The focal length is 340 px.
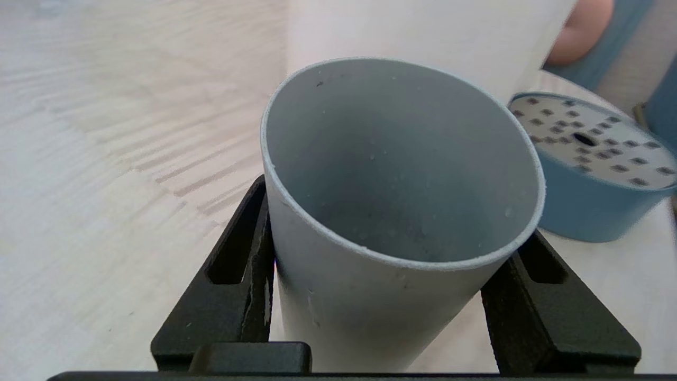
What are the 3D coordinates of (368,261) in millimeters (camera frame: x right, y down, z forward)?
(6, 14, 76)

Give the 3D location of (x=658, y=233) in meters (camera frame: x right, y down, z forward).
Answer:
(0.259, 0.029, 0.277)

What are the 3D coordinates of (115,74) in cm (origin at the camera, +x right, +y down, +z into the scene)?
(-23.3, -12.7, 35.3)

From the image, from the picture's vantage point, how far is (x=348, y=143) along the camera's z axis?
144mm

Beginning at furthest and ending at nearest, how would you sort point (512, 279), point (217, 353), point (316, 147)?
point (316, 147) > point (512, 279) > point (217, 353)

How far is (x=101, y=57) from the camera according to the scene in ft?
1.237

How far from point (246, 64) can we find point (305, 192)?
0.312 metres

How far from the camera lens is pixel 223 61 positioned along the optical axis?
1.311 feet

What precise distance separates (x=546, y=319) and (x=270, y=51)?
43.8 cm

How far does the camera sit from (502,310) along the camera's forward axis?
99 millimetres

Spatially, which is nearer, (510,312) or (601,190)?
(510,312)

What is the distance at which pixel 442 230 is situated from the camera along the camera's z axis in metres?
0.146

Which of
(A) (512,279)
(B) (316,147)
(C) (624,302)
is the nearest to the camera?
(A) (512,279)

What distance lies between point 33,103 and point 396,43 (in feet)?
1.028

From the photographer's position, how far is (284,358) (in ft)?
0.218

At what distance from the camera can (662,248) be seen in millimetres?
264

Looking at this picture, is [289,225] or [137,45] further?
[137,45]

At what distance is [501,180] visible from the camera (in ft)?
0.371

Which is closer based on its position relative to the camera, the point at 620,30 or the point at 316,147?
the point at 316,147

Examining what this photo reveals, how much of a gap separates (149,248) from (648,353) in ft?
0.940

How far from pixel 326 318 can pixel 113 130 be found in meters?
0.271

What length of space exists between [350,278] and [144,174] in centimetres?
21.8

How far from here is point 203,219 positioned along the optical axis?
21.9 cm
